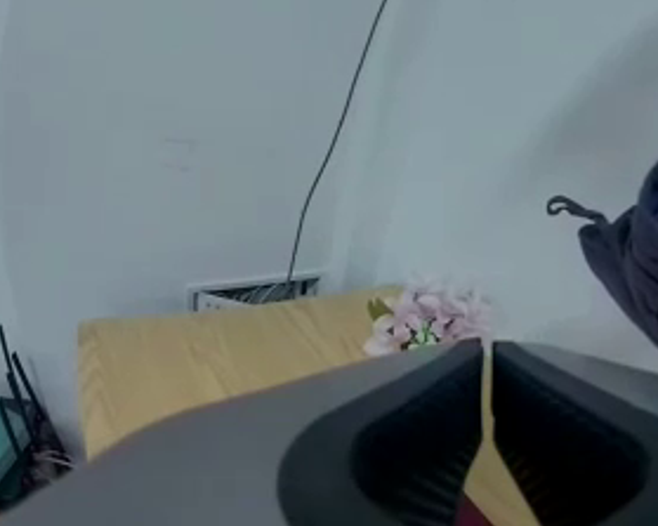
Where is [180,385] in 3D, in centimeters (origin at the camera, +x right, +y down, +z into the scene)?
(-20.0, 16.3, 50.8)

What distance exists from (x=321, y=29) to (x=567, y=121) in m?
0.493

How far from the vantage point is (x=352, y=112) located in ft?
2.372

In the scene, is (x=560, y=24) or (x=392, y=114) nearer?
(x=560, y=24)

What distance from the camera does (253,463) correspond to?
0.063 meters

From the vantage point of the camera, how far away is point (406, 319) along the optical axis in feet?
1.551

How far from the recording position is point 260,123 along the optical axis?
2.227ft

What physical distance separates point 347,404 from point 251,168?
2.268 feet

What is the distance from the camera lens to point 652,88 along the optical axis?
0.303 m

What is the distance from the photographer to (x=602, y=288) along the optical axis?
433mm

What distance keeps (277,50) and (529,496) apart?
0.706 metres

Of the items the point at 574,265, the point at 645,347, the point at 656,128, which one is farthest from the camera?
the point at 574,265

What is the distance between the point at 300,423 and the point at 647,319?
152 mm

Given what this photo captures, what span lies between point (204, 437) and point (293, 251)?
0.789m

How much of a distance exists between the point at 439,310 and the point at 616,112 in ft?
1.277

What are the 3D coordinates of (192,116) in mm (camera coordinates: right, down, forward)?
(-253, -239, 627)

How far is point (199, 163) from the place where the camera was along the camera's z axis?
2.222 ft

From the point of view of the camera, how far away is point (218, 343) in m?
0.591

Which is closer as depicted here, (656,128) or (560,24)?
(656,128)

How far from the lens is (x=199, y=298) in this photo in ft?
2.659

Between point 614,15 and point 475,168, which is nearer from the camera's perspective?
point 614,15

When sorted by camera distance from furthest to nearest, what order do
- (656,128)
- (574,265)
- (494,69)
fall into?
1. (494,69)
2. (574,265)
3. (656,128)

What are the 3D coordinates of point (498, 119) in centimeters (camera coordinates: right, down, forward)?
(29.0, -25.3, 54.7)
